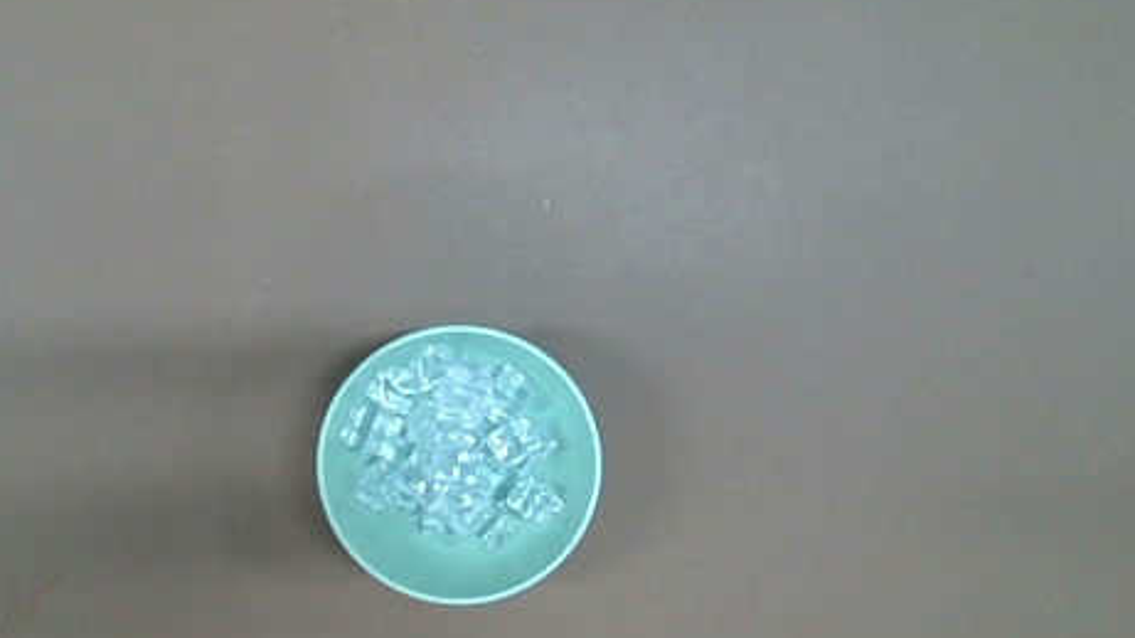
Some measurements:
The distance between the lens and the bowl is 478 mm.
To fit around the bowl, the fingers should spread 136 mm.
